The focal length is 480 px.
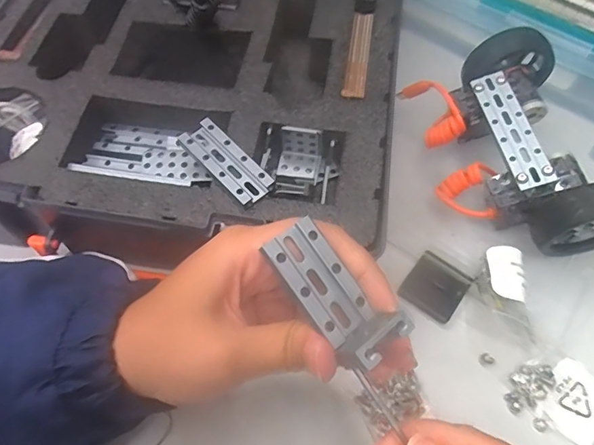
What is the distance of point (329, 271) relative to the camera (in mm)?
189

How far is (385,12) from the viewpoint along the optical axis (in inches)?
13.90

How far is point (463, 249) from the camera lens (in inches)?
13.41

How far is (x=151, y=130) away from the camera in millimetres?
330

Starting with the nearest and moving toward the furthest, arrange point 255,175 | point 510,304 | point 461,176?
point 255,175, point 510,304, point 461,176

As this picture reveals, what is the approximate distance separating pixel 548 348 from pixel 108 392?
0.26m

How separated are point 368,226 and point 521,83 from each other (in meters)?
0.18

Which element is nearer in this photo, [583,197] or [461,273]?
[583,197]

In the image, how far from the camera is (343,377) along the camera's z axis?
0.943ft

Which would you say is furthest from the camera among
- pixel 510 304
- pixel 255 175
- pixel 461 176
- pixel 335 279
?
pixel 461 176

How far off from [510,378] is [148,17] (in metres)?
0.35

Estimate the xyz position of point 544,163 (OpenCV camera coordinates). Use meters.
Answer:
(0.160, -0.038, 0.312)

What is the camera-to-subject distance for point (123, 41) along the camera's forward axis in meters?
0.34

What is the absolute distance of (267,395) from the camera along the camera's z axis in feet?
0.94

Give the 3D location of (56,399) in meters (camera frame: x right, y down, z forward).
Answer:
(-0.102, 0.075, 0.201)

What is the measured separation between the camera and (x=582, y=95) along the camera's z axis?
1.437 ft

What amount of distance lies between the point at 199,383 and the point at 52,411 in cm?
6.8

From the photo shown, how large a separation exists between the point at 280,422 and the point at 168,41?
276mm

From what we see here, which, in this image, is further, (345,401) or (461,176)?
(461,176)

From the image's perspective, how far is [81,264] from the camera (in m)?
0.26

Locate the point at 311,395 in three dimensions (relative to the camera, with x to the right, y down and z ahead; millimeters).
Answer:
(8, 103, 285)

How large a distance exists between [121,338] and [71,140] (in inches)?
6.16

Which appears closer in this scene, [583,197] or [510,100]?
[583,197]
